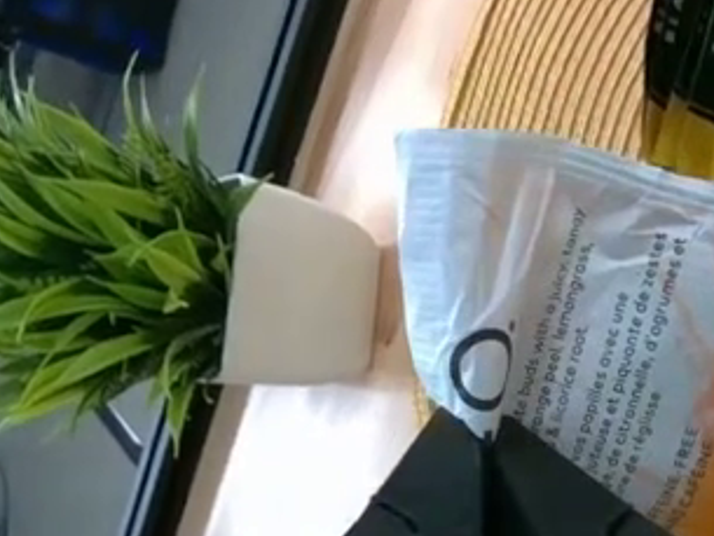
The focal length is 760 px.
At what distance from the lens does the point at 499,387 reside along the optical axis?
0.10 metres

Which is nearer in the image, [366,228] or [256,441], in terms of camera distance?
[366,228]

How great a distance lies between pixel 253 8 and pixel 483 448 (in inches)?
87.95

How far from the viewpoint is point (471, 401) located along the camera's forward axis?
0.316ft

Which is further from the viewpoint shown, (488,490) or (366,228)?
(366,228)

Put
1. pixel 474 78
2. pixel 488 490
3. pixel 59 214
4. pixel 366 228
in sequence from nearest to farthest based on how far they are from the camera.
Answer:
pixel 488 490 → pixel 59 214 → pixel 474 78 → pixel 366 228

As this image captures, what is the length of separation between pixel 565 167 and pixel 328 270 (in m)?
0.17

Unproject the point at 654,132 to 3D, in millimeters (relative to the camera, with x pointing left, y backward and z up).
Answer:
(-47, -118, 21)

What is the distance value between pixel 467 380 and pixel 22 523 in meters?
3.14

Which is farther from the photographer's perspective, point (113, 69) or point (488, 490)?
point (113, 69)

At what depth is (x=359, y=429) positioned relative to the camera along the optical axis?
0.28 meters

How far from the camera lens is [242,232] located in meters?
0.23

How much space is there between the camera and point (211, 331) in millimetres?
227

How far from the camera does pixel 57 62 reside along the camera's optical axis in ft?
9.04

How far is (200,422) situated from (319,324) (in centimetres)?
12.8

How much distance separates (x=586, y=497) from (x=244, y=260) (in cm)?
16.8

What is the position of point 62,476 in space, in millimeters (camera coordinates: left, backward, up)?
(1003, -2628, -714)

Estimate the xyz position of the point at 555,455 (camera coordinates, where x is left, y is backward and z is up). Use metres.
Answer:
(-0.024, -0.088, -0.022)

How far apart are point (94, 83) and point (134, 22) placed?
425 millimetres

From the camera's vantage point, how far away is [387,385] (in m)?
0.28

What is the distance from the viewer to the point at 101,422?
8.109ft

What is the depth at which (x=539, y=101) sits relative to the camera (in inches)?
9.59

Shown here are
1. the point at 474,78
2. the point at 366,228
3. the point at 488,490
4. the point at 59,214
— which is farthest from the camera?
the point at 366,228
